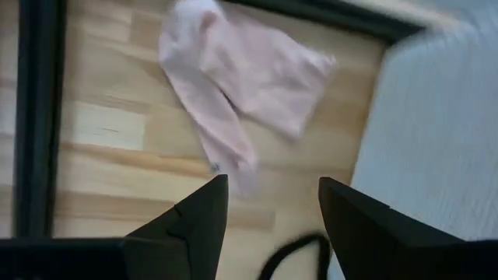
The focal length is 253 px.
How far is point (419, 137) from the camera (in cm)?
18.7
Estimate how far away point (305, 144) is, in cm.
24.7
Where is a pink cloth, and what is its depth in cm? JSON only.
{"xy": [242, 78], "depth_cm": 22.4}
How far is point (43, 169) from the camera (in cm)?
19.9
